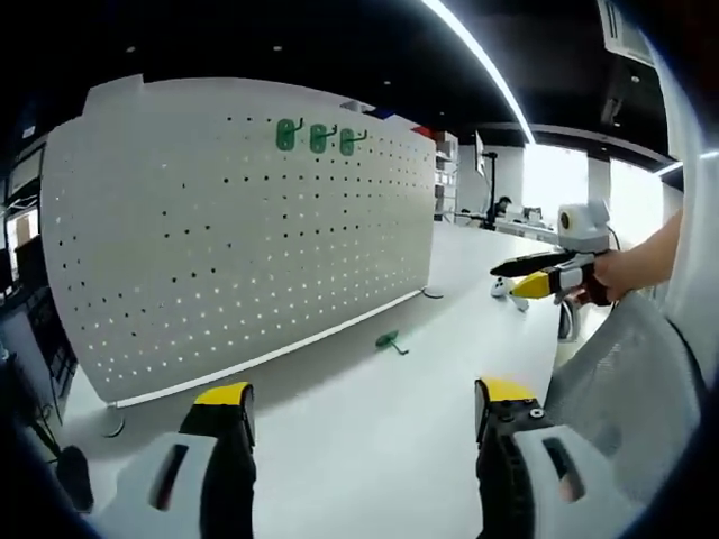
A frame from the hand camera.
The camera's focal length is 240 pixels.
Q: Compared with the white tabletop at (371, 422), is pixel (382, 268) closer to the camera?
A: no
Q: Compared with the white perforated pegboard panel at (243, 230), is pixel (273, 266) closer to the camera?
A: no
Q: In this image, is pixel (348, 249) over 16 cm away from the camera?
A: yes
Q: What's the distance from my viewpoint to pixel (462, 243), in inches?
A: Depth: 48 in.
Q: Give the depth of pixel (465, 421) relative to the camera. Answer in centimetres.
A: 22 cm.
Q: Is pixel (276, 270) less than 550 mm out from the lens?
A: yes
